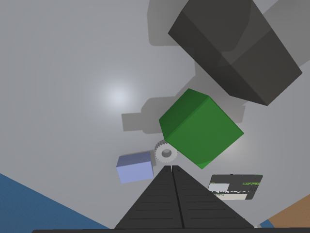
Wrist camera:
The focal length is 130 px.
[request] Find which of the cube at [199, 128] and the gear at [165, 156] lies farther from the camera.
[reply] The gear
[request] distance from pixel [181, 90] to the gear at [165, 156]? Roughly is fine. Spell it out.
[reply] Nine centimetres
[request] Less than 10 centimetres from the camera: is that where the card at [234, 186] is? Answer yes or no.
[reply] No
